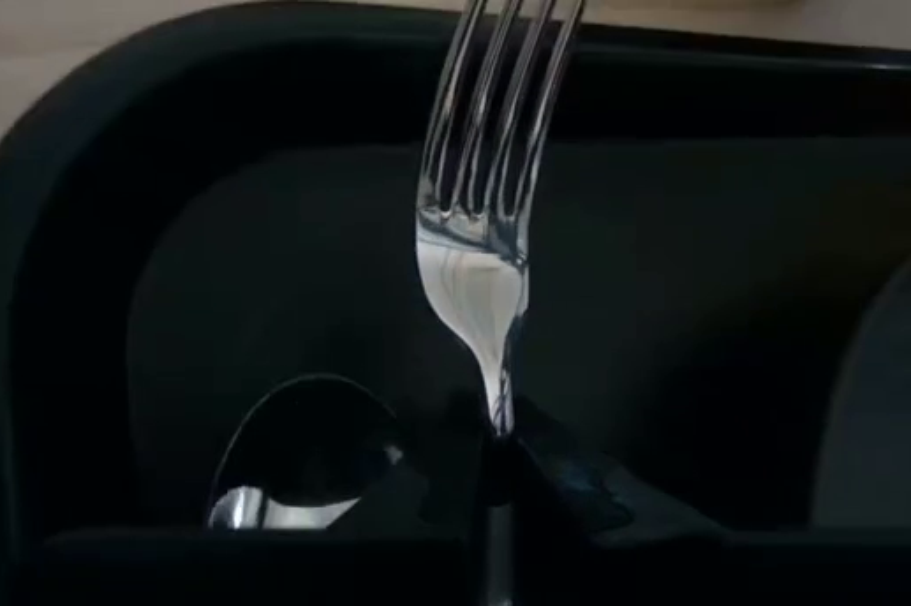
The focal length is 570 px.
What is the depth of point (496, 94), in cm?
10.7
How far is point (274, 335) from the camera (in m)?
0.105
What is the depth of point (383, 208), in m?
0.120
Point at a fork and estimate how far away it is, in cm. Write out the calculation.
Location: (471, 201)
Edges: (416, 201), (529, 219)
Size in pixels = sqrt((529 - 416)^2 + (219 - 201)^2) = 114 px
Real size ≈ 2.1 cm
Distance = focal length * real size / size in pixels = 570 * 2.1 / 114 = 10.5 cm
